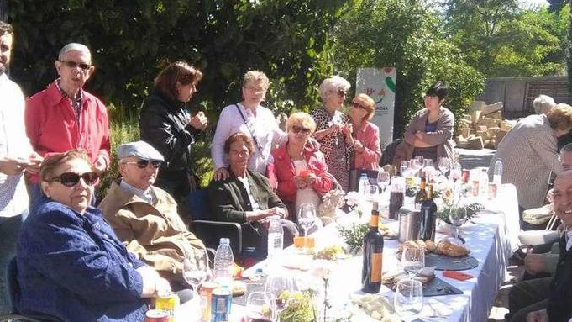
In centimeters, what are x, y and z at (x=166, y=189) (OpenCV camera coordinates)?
(-89, 21, 469)

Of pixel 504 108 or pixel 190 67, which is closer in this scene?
pixel 190 67

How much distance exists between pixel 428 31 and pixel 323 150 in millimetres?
9532

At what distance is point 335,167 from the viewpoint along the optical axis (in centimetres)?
579

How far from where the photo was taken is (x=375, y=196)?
4.53 metres

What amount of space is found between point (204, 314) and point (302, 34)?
474cm

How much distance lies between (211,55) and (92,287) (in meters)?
3.95

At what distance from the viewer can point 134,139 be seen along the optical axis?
557 cm

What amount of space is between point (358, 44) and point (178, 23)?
8495 mm

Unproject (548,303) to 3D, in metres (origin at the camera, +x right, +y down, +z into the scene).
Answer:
(1.29, 0.70, 3.04)

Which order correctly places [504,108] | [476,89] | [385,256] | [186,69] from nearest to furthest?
[385,256] → [186,69] → [476,89] → [504,108]

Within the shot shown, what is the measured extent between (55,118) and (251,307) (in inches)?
87.6

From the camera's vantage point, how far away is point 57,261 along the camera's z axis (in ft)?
7.92

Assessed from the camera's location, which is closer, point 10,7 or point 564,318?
point 564,318

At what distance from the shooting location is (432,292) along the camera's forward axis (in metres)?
2.70

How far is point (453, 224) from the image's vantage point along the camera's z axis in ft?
13.2

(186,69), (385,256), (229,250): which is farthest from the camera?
(186,69)

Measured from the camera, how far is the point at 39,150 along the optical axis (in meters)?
3.75

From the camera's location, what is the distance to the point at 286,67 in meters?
6.85

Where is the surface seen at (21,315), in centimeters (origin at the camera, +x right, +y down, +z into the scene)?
(-100, 58, 240)

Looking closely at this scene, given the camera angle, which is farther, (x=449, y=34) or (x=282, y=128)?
(x=449, y=34)

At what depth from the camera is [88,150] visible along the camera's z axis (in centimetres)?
385

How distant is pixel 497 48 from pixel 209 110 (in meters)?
30.6
